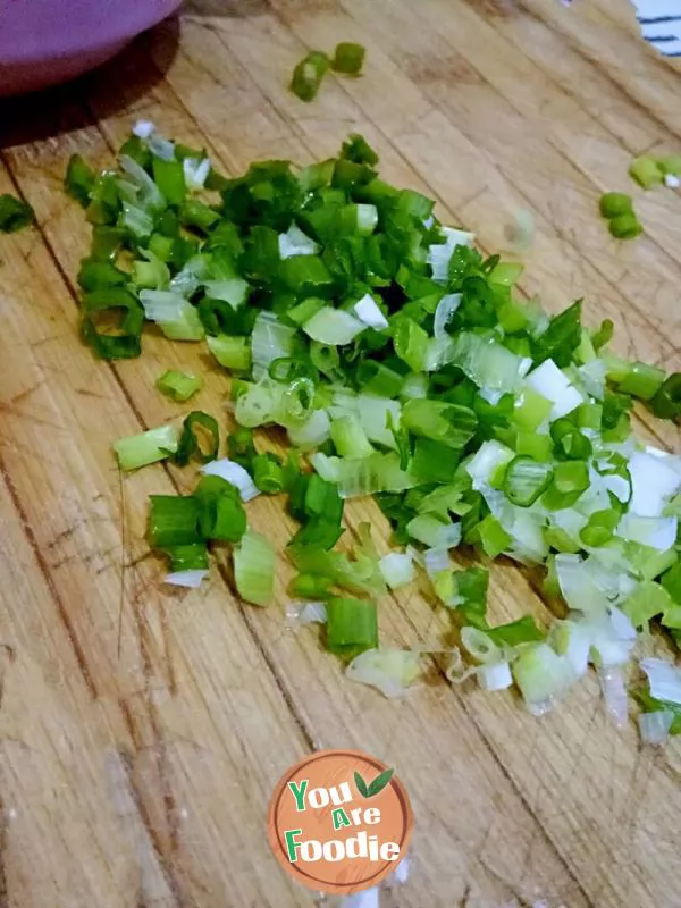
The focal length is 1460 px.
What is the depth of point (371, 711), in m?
0.250
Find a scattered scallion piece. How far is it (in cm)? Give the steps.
Position in the image: (254, 569)
Opposite edges: (251, 530), (258, 604)
Size in the image = sqrt((258 - 251)**2 + (604 - 530)**2) = 74 px
Real size ~ 1.3 cm
Distance = focal length * real size / size in the image = 1460 * 1.3 / 74 = 25.6 cm
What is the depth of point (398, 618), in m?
0.261
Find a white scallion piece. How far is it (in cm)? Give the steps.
Position in the image: (386, 670)
Opposite edges: (346, 669), (420, 671)
Size in the image = sqrt((420 - 346)**2 + (671 - 669)**2) = 74 px
Real size ~ 1.3 cm
Distance = focal length * real size / size in the image = 1460 * 1.3 / 74 = 25.6 cm
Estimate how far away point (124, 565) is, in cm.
25.9
